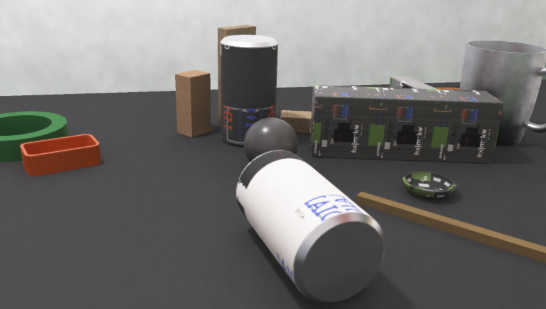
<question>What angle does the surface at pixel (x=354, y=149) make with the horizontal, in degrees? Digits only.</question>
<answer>90</answer>
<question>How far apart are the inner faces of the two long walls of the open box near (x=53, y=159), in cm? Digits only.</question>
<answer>4</answer>
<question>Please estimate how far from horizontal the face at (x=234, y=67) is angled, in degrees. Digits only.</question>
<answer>90</answer>
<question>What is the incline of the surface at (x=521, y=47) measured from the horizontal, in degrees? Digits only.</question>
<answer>90</answer>
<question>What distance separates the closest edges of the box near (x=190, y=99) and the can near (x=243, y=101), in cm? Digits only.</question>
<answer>2</answer>
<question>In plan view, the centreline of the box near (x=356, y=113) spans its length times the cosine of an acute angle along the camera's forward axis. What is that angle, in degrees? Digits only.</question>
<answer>89</answer>
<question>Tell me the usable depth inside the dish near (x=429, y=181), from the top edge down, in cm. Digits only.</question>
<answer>1</answer>
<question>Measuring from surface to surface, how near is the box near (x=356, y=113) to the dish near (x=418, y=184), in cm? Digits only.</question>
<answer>6</answer>
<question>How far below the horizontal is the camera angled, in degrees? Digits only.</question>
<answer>21</answer>
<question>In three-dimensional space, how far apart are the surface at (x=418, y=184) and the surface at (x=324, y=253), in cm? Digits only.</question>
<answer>23</answer>
